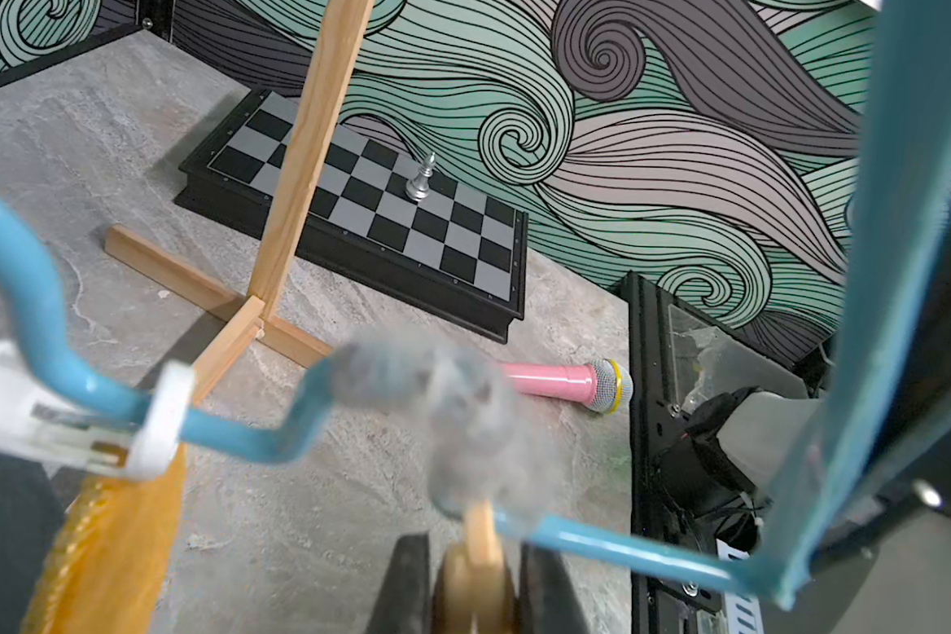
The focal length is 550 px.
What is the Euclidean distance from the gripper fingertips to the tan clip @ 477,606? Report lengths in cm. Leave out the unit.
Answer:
2.1
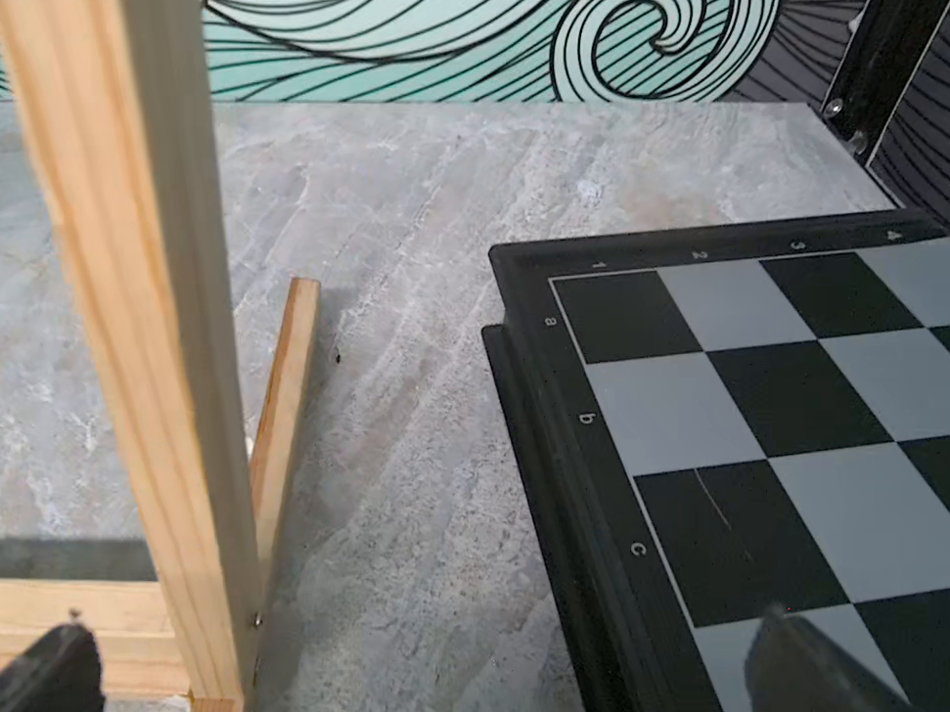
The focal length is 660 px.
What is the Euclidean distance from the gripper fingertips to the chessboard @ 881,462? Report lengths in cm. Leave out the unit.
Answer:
16.3
